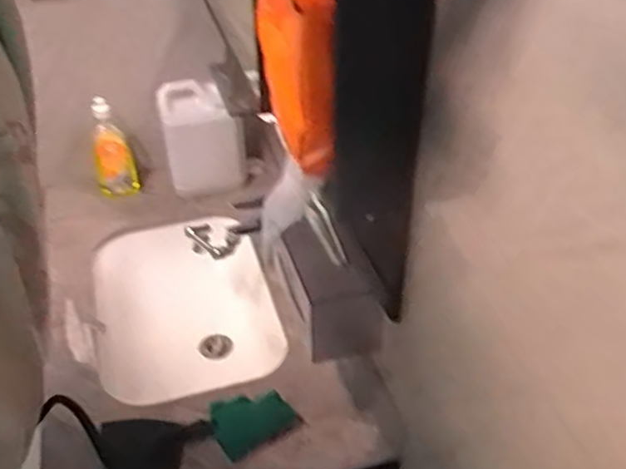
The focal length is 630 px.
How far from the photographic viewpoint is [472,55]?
18.87 inches

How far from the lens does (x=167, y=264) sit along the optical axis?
1305 mm

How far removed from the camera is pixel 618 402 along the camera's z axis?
39.2 cm

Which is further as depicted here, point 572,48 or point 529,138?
point 529,138

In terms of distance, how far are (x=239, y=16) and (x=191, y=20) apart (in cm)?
9.6

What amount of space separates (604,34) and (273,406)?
691mm

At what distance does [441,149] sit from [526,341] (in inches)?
6.96

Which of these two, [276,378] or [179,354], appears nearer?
[276,378]

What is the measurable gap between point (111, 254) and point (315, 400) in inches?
23.01

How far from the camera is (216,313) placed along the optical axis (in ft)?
4.102

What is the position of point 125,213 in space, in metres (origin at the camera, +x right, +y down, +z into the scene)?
(-0.375, -0.042, 1.265)

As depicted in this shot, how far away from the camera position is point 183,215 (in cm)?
127.8

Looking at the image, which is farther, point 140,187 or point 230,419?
point 140,187

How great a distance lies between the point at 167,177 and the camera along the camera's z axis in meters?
1.327

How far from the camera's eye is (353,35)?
60.5 cm

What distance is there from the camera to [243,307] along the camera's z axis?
49.64 inches

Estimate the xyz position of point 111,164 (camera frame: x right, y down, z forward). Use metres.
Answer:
(-0.391, -0.137, 1.232)

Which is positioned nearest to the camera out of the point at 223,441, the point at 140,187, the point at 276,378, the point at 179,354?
the point at 223,441

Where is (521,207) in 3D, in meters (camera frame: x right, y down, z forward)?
(0.149, -0.019, 0.452)

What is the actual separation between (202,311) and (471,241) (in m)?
0.806

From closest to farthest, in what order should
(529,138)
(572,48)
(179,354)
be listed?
1. (572,48)
2. (529,138)
3. (179,354)

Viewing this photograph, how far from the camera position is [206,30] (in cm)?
118.7

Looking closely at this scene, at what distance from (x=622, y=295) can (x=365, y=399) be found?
542 millimetres
